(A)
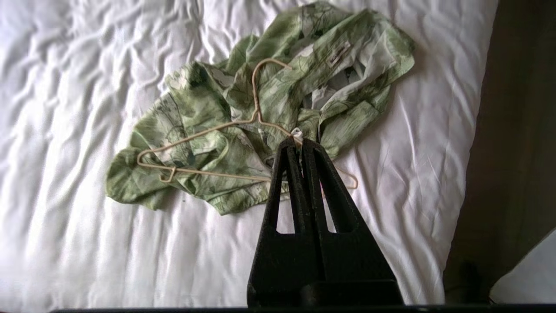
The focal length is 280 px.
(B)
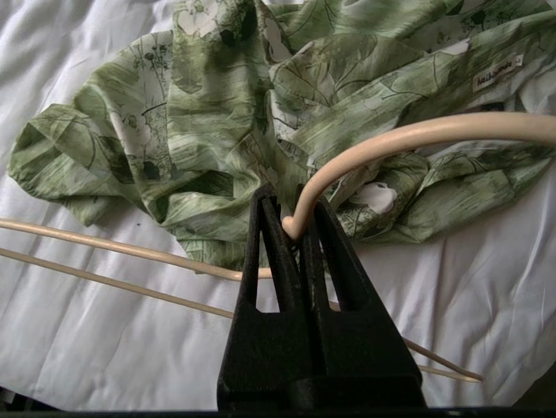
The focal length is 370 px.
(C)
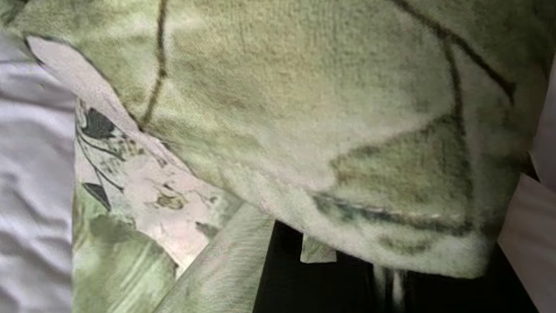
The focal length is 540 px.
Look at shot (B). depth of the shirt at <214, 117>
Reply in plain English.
That's 14.3 inches.

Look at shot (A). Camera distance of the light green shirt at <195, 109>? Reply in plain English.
I'd estimate 19.8 inches.

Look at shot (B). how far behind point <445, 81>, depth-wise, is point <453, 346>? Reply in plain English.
About 4.3 inches.

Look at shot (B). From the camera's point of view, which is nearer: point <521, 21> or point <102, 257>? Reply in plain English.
It looks like point <521, 21> is nearer.

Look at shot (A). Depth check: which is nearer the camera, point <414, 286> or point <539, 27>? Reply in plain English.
Pretty sure it's point <414, 286>.

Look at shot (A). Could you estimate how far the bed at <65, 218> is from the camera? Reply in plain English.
20.6 inches.

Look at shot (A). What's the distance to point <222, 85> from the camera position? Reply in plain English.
Its depth is about 19.5 inches.

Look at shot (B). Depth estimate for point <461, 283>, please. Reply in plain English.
Depth: 17.5 inches.

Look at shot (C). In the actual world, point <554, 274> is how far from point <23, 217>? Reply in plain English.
Looks like 20.4 inches.

